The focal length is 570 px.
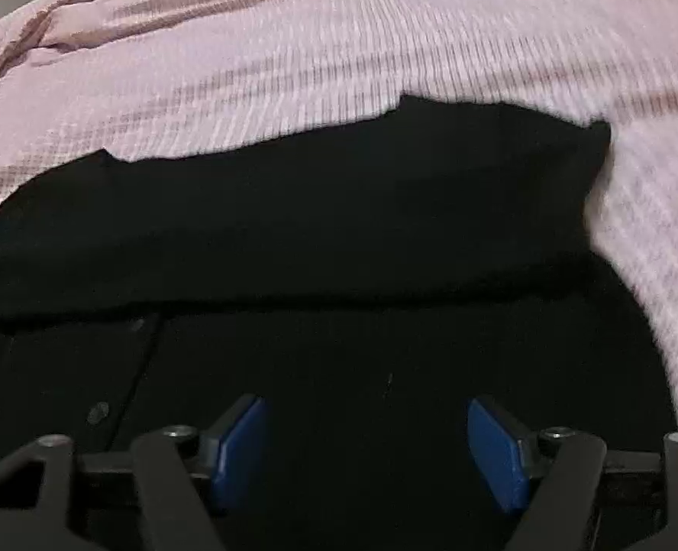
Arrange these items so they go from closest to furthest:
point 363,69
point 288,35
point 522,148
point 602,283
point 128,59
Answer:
point 602,283 → point 522,148 → point 363,69 → point 288,35 → point 128,59

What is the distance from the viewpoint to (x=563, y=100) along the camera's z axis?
347 millimetres

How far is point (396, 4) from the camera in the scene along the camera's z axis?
647 mm

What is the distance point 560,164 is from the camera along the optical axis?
27.9 cm

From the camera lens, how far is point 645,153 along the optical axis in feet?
0.95

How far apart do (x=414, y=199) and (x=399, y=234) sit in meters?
0.03

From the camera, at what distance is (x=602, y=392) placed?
18.3cm

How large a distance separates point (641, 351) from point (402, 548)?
0.11 metres

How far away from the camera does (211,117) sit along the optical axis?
1.544 ft

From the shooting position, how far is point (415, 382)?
0.21 metres

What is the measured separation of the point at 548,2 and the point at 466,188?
381 mm

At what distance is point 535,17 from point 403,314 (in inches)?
15.94

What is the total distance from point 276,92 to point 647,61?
0.31m

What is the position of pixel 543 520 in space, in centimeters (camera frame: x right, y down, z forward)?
(2.6, 3.2, 6.6)

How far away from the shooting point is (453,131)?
33.9 centimetres

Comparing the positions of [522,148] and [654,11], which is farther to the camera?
[654,11]

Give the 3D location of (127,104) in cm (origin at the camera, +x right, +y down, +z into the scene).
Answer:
(-21.7, -17.4, 53.6)

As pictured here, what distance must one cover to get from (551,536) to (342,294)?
191 mm

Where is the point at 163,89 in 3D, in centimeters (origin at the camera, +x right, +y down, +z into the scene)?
(-17.9, -18.7, 53.8)

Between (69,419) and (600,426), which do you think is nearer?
(600,426)

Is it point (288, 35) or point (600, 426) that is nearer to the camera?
point (600, 426)

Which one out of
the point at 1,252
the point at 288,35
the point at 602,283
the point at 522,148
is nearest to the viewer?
the point at 602,283

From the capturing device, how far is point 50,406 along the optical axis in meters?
0.24
